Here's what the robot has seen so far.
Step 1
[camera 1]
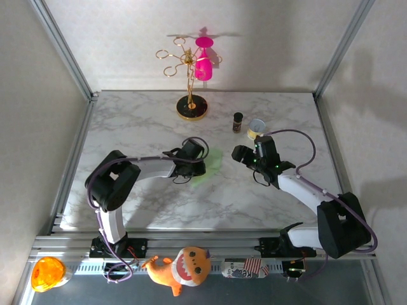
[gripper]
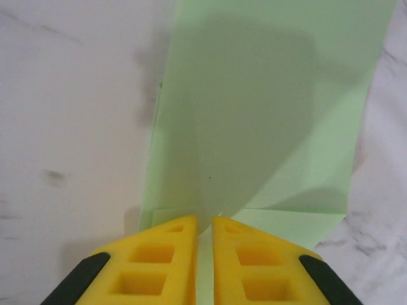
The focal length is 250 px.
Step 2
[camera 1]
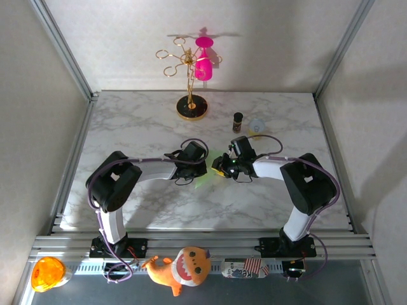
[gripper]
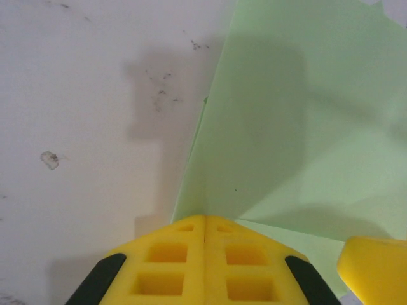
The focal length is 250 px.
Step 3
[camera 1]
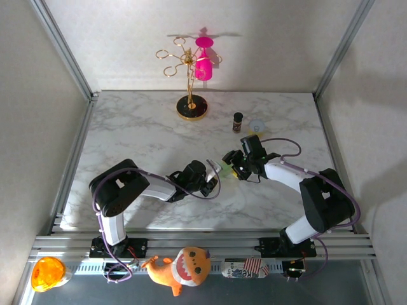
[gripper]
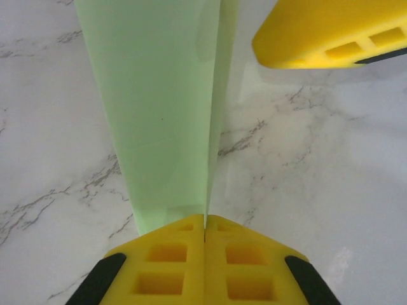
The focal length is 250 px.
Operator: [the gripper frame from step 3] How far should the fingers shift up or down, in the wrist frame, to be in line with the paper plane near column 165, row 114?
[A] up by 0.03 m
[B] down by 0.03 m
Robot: A
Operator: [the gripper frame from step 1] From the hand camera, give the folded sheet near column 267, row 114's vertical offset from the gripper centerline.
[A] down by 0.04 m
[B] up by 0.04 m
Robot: B
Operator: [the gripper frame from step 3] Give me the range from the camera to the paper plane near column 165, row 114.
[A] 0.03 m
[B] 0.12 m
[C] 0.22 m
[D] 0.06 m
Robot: B
